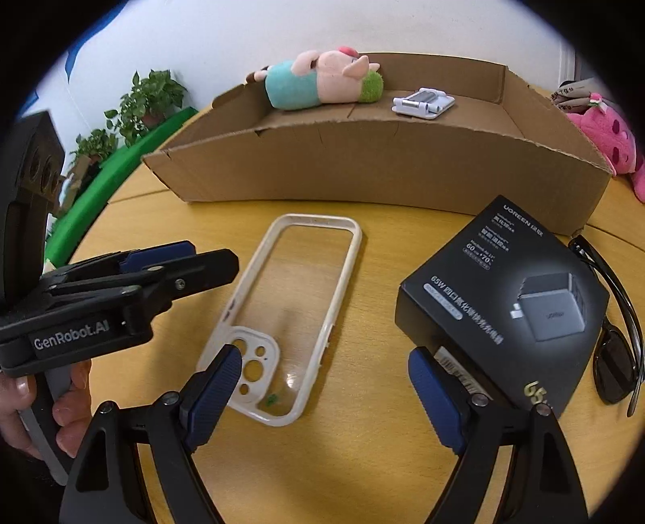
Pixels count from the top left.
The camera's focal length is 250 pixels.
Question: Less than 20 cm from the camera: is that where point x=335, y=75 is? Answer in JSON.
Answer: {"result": false}

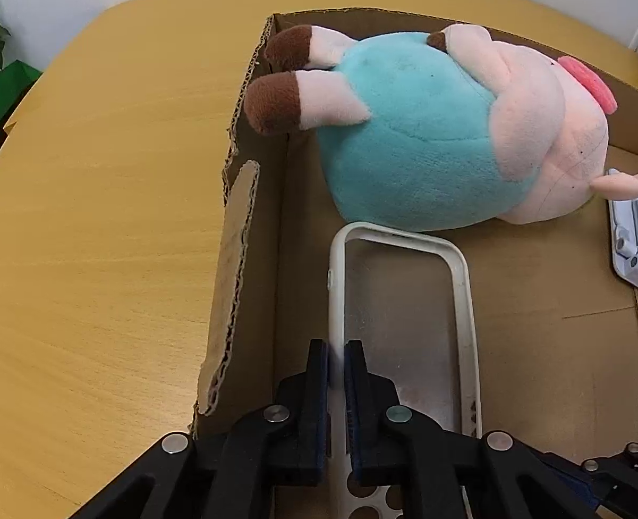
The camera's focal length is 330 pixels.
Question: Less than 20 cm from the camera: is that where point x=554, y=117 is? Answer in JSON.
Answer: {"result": true}

